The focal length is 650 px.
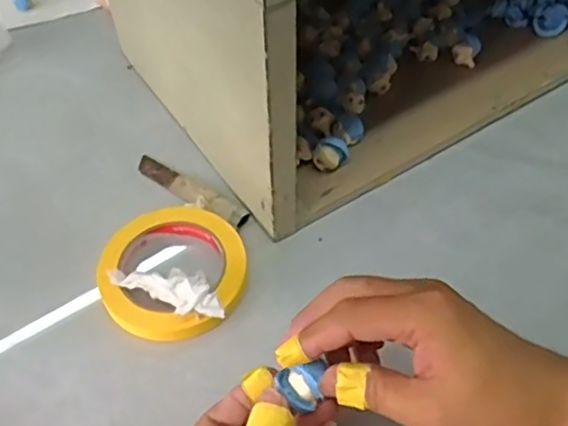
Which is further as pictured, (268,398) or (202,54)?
(202,54)

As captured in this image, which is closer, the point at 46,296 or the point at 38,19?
the point at 46,296

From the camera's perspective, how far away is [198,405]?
0.435 metres

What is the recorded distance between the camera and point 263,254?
1.635 feet

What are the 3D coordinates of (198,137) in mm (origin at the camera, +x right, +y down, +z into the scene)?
(-74, -65, 563)

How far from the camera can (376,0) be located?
25.53 inches

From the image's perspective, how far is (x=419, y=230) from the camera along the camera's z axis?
0.509 meters

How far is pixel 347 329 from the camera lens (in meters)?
0.337

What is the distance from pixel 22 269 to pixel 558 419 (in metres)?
0.391

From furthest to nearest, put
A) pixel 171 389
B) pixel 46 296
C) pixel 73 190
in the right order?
pixel 73 190, pixel 46 296, pixel 171 389

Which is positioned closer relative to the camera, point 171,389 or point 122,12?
point 171,389

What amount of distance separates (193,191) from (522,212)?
0.261 meters

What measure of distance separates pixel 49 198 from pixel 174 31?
0.599 ft

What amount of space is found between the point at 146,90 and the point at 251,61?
0.859 ft

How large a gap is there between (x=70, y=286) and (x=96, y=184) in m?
0.101

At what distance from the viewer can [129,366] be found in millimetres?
448

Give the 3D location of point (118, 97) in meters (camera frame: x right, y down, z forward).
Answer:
(-0.158, -0.110, 0.612)

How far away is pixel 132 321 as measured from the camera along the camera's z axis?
455mm

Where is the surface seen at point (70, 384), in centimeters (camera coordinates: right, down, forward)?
(-14.7, 11.8, 44.0)

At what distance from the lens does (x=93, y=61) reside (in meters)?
0.636

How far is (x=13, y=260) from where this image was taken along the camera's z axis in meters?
0.513

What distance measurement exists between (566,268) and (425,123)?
0.168 m

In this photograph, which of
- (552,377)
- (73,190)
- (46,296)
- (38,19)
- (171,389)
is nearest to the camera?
(552,377)
